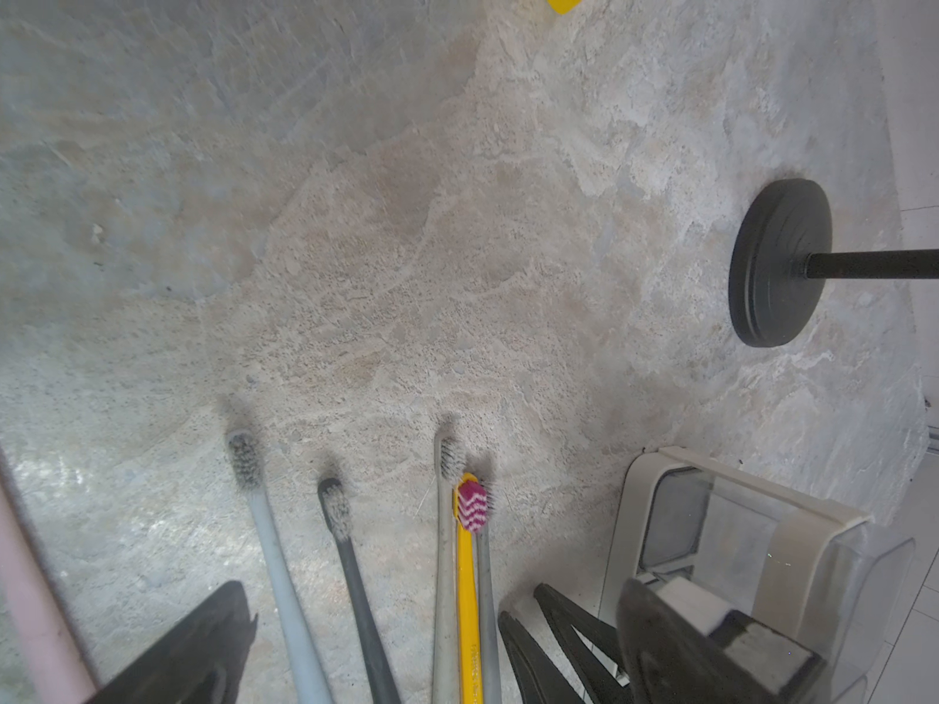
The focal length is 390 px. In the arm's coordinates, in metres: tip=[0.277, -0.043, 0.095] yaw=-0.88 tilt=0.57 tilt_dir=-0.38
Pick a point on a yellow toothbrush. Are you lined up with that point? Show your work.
Yellow toothbrush: at (469, 500)
Spot straight below the gripper: (339, 460)
Error right in the image ≈ 0.054 m
Error up in the image ≈ -0.024 m
Image right, in the arm's axes = (cos(yaw), sin(yaw)) = (cos(-0.88), sin(-0.88)) = (0.637, -0.771)
Image up, in the arm's axes = (-sin(yaw), cos(yaw)) = (0.771, 0.637)
Move = error right × image right + error up × image up = 0.054 × (0.637, -0.771) + (-0.024) × (0.771, 0.637) = (0.016, -0.057) m
New position = tip + move = (0.277, -0.043) + (0.016, -0.057) = (0.293, -0.100) m
Distance to move = √(0.016² + (-0.057)²) = 0.059 m
Lined up (within 0.02 m)? 0.059 ≥ 0.02, so no
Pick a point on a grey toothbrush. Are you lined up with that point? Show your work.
Grey toothbrush: at (308, 676)
Spot straight below the gripper: (339, 460)
Error right in the image ≈ -0.019 m
Error up in the image ≈ -0.092 m
Image right, in the arm's axes = (cos(yaw), sin(yaw)) = (cos(-0.88), sin(-0.88)) = (0.637, -0.771)
Image up, in the arm's axes = (-sin(yaw), cos(yaw)) = (0.771, 0.637)
Move = error right × image right + error up × image up = -0.019 × (0.637, -0.771) + (-0.092) × (0.771, 0.637) = (-0.083, -0.044) m
New position = tip + move = (0.277, -0.043) + (-0.083, -0.044) = (0.194, -0.087) m
Distance to move = √((-0.083)² + (-0.044)²) = 0.094 m
Lined up (within 0.02 m)? 0.094 ≥ 0.02, so no
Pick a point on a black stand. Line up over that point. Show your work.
Black stand: at (782, 265)
Spot straight below the gripper: (339, 460)
Error right in the image ≈ 0.307 m
Error up in the image ≈ 0.080 m
Image right, in the arm's axes = (cos(yaw), sin(yaw)) = (cos(-0.88), sin(-0.88)) = (0.637, -0.771)
Image up, in the arm's axes = (-sin(yaw), cos(yaw)) = (0.771, 0.637)
Move = error right × image right + error up × image up = 0.307 × (0.637, -0.771) + 0.080 × (0.771, 0.637) = (0.257, -0.186) m
New position = tip + move = (0.277, -0.043) + (0.257, -0.186) = (0.534, -0.229) m
Distance to move = √(0.257² + (-0.186)²) = 0.317 m
Already lined up (within 0.02 m)? 0.317 ≥ 0.02, so no
